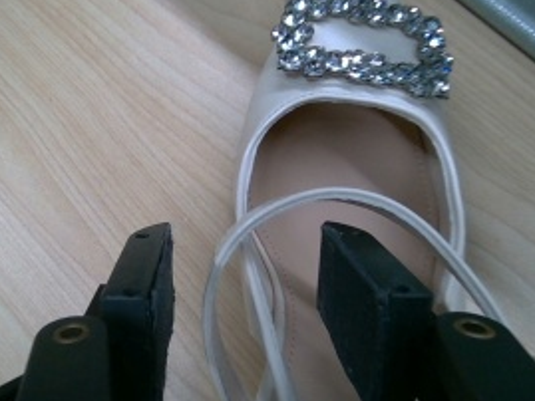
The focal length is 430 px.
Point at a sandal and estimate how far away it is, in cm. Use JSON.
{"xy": [345, 141], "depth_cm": 17.4}
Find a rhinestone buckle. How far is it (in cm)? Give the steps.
Position in the image: (422, 78)
Opposite edges: (276, 26), (449, 54)
Apparent span = √((449 - 276)² + (54 - 26)²) = 175 px
True span ≈ 5.6 cm
Distance = focal length × true span / apparent span = 430 × 5.6 / 175 = 13.8 cm
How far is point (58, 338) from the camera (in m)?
0.068
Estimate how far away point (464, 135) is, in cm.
17.1
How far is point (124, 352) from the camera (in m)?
0.075
